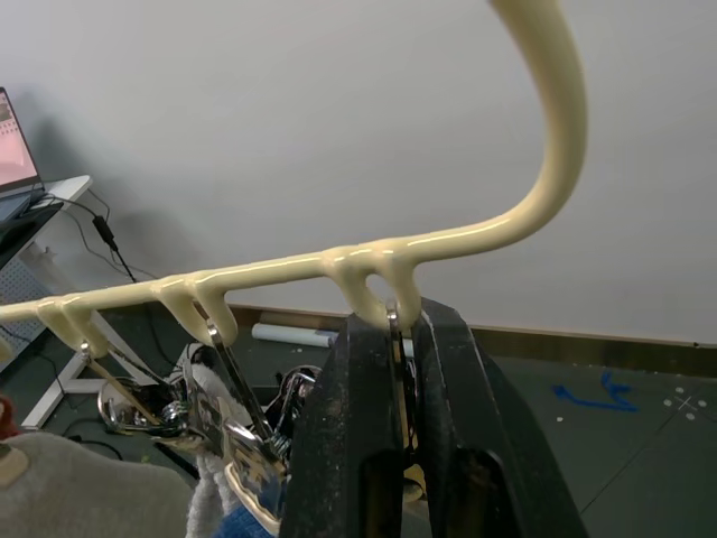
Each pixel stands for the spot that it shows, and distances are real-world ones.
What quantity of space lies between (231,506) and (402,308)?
0.079 m

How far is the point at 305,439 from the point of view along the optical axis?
6.3 centimetres

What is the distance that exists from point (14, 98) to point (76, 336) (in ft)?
3.991

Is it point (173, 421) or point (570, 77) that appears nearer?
point (570, 77)

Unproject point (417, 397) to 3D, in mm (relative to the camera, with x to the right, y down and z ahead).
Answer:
(10, 23, 77)

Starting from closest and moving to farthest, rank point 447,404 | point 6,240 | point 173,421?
point 447,404 → point 173,421 → point 6,240

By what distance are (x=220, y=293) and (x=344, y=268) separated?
0.096 ft

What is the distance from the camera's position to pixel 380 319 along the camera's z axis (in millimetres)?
84

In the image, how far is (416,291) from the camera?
0.083 m

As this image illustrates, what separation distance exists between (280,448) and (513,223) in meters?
0.073

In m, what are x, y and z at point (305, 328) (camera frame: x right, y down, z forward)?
(-0.152, 0.176, 1.224)

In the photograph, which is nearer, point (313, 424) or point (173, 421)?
point (313, 424)

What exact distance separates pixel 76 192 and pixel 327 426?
1084mm

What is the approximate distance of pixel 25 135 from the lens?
1067mm

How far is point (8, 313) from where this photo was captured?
0.116m

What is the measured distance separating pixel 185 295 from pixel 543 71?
81mm

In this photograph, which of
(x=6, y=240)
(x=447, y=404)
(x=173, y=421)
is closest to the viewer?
(x=447, y=404)

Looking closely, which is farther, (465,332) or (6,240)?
(6,240)

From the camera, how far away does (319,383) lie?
7.1cm

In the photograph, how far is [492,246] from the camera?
0.075 metres

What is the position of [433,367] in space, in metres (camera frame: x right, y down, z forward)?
(0.012, 0.017, 0.072)

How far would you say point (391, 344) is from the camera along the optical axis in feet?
0.252

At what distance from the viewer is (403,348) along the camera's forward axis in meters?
0.084
